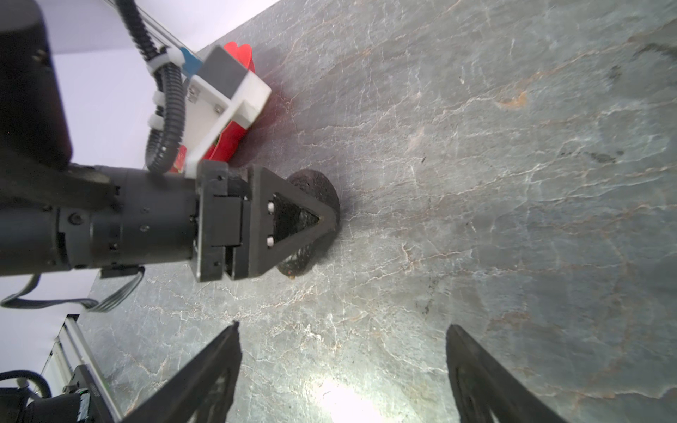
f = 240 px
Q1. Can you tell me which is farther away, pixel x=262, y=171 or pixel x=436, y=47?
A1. Pixel x=436, y=47.

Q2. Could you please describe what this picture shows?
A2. A robot arm's gripper is at a dark, rounded, bumpy object on a grey veined surface, with a red and white item behind it.

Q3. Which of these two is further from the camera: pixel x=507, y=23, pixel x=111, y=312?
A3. Pixel x=111, y=312.

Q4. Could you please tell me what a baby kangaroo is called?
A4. A joey

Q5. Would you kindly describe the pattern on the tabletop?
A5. Thin, irregular stone-like veins

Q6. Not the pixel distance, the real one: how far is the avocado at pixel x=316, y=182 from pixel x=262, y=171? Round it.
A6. Approximately 7 cm.

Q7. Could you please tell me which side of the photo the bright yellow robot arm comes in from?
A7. The left, but it's black, not yellow.

